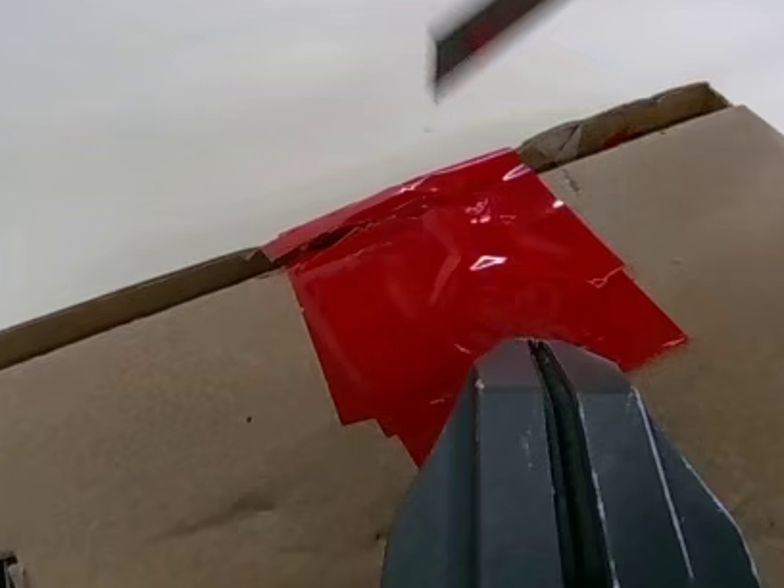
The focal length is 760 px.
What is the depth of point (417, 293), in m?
0.121
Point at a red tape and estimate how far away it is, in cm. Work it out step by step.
Position in the image: (467, 294)
Endpoints: (321, 363), (598, 239)
Span in pixels = √((598 − 321)² + (363 − 239)²) = 303 px
Real span ≈ 5.1 cm
Depth = focal length × real span ÷ span in pixels = 760 × 5.1 ÷ 303 = 12.8 cm
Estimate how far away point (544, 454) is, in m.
0.068
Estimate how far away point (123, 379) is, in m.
0.109
